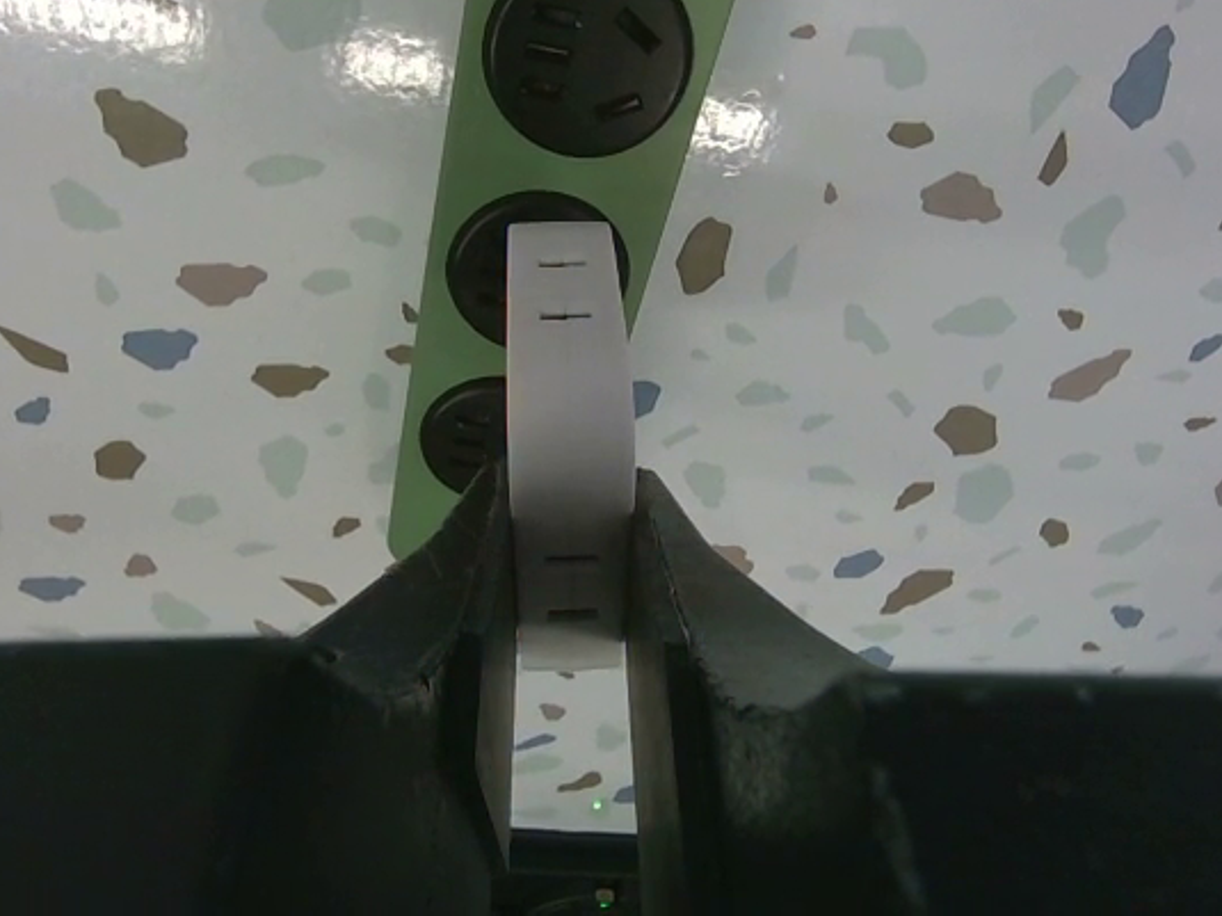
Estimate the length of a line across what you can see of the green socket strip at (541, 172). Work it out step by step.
Actual size ≈ 4.5 cm
Endpoints: (446, 143), (669, 211)
Size in the image = √((669 - 446)² + (211 - 143)²) = 233 px
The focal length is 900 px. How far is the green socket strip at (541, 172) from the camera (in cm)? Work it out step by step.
Distance from the camera = focal length · actual size / size in the image = 900 · 4.5 / 233 = 17.4 cm
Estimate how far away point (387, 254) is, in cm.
21.1
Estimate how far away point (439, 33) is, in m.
0.182
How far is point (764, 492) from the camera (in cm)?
26.2
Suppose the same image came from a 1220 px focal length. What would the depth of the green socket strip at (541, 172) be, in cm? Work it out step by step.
Distance from the camera = focal length · actual size / size in the image = 1220 · 4.5 / 233 = 23.6 cm
